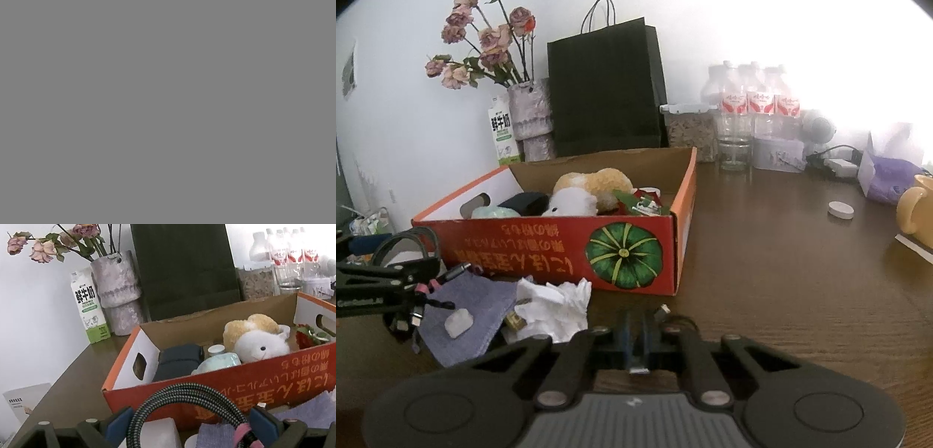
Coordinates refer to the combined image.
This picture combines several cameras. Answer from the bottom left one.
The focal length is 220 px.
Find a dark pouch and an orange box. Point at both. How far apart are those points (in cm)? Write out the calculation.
Dark pouch: at (177, 361), depth ≈ 33.4 cm
Orange box: at (252, 381), depth ≈ 20.8 cm
Gap in the image plane ≈ 8.3 cm
Depth gap = 33.4 - 20.8 = 12.6 cm
Straight-line distance = √(gap in the image plane² + depth gap²) = √(8.3² + 12.6²) = 15.1 cm
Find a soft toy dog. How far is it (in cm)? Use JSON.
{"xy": [258, 340], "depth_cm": 29.2}
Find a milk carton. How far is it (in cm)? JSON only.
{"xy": [90, 308], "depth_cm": 60.9}
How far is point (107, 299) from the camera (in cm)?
57.8
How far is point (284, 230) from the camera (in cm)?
58.0
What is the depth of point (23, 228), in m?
0.55
